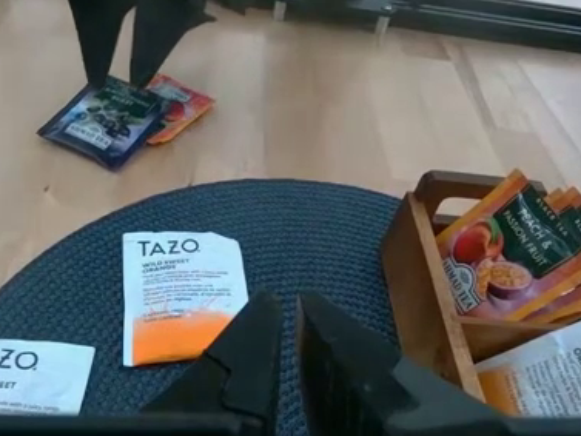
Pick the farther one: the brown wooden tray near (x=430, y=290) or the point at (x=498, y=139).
The point at (x=498, y=139)
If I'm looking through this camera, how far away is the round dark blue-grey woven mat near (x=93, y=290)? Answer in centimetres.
About 25.5 cm
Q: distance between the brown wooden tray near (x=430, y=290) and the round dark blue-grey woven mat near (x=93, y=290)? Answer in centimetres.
About 17.1 cm
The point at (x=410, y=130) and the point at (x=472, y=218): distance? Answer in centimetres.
About 15.7 cm
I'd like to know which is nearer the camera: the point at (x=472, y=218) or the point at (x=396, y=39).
The point at (x=472, y=218)
